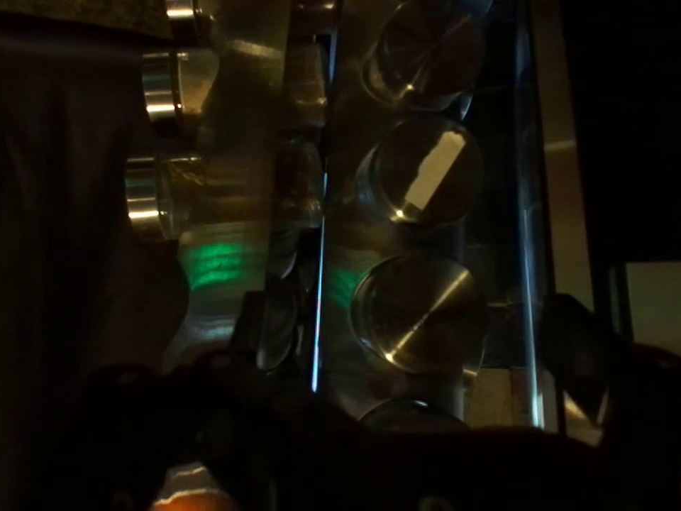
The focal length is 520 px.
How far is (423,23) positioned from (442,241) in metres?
0.09

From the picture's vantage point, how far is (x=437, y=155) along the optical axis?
0.671 feet

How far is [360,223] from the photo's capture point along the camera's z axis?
0.23 m

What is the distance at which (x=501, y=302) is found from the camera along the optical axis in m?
0.40

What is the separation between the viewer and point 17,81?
1.461ft

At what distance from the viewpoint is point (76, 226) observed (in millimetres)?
488

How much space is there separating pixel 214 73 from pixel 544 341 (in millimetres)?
187

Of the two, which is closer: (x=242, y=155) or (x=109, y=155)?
(x=242, y=155)

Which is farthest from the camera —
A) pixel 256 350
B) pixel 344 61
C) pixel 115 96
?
pixel 115 96

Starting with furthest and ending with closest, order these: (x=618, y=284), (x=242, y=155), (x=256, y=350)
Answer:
(x=242, y=155)
(x=618, y=284)
(x=256, y=350)

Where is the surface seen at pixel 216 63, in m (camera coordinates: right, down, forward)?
(-0.060, -0.093, 0.248)

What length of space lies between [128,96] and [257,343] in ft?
1.29

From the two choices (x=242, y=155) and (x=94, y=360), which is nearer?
(x=242, y=155)

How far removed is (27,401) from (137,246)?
0.21m

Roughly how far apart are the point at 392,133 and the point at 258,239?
0.07 metres

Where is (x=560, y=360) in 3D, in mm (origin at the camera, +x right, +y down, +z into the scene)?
(63, 30, 154)

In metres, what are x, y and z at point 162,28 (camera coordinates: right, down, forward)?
(-0.140, -0.179, 0.401)

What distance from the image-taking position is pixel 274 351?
0.727 feet

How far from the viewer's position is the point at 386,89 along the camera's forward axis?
0.759 feet

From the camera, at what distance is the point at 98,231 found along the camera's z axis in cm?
47.7

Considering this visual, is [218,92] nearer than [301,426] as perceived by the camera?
No

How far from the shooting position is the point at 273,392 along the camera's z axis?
0.10 metres

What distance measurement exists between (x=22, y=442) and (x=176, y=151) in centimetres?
43.6
